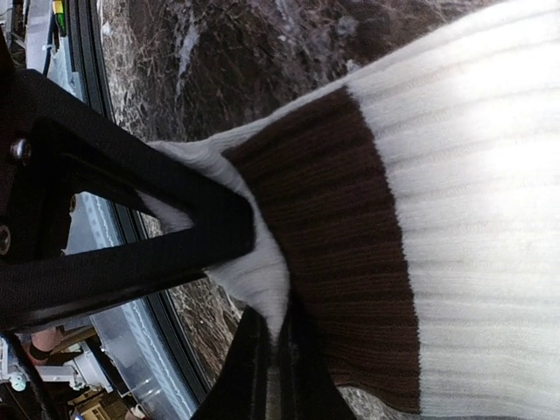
I need to know whether the half-rolled cream sock located at (401, 184) is less than 3 cm from the hand's fingertips. Write 1 for yes and 0 for no. -> 0
